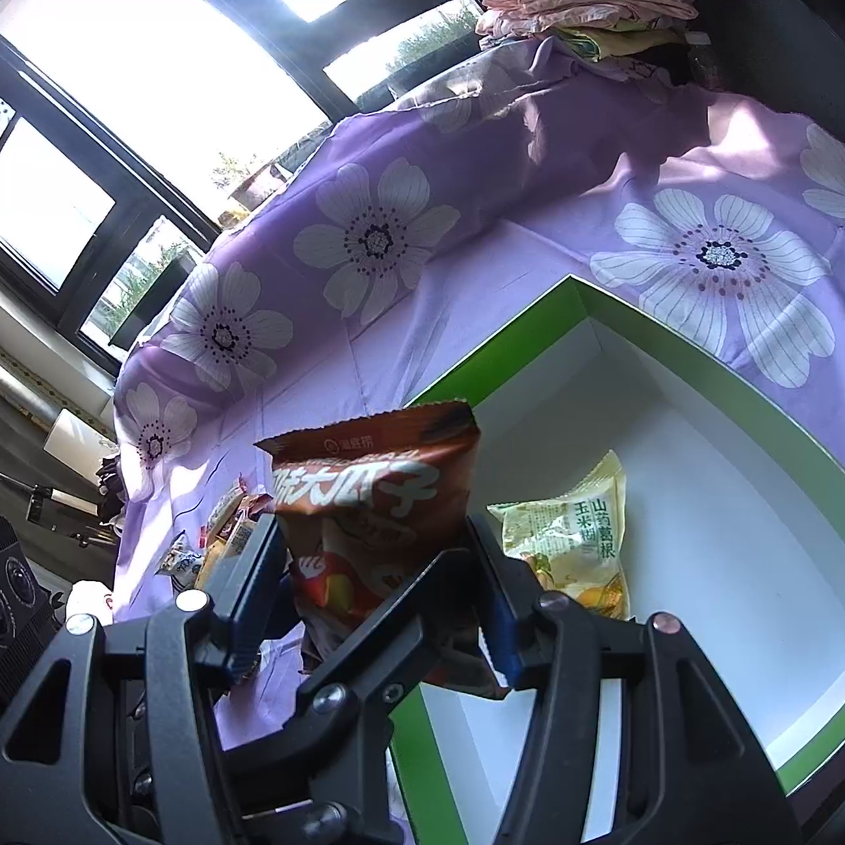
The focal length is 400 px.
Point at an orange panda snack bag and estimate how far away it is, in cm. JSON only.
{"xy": [370, 494], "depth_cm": 9.3}
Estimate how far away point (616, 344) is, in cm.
21.5
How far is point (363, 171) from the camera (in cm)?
48.9
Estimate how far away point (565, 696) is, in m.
0.049
